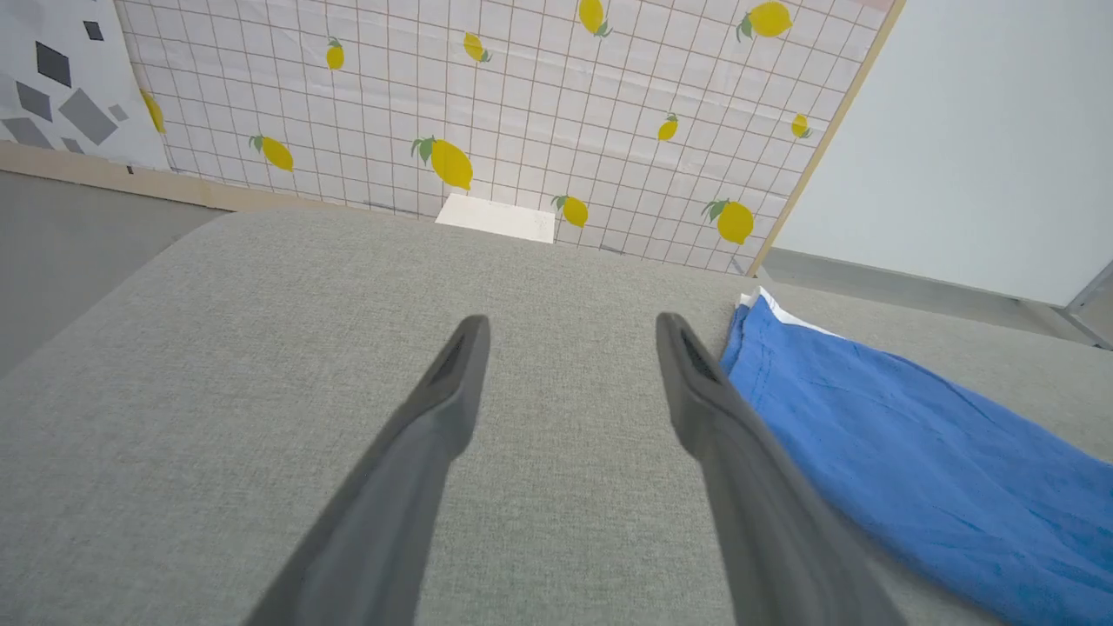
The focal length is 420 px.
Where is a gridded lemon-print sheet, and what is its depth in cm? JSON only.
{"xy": [522, 105], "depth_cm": 74.2}
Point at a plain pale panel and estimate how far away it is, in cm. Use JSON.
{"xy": [983, 148], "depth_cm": 93.5}
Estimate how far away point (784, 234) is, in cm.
107.8
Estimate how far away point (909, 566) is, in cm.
18.5
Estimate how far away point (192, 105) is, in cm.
74.7
